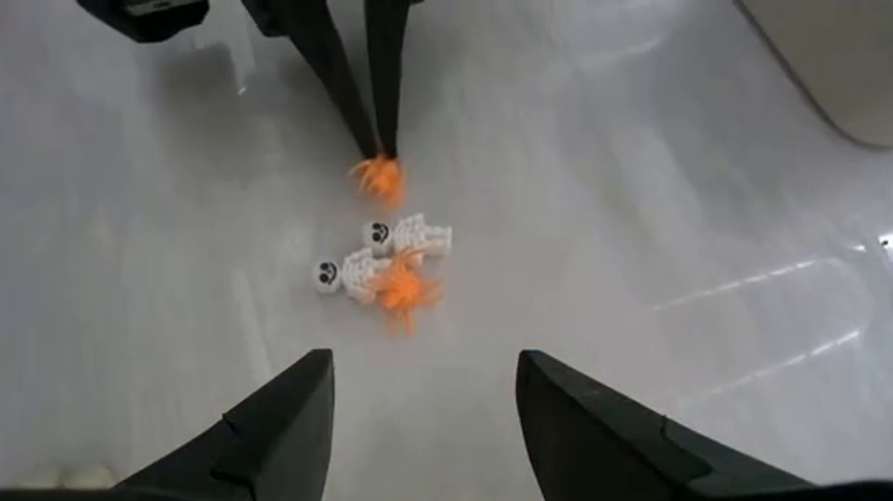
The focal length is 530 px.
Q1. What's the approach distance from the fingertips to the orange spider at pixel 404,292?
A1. 94 millimeters

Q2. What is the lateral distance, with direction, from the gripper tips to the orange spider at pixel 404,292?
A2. 5 millimeters left

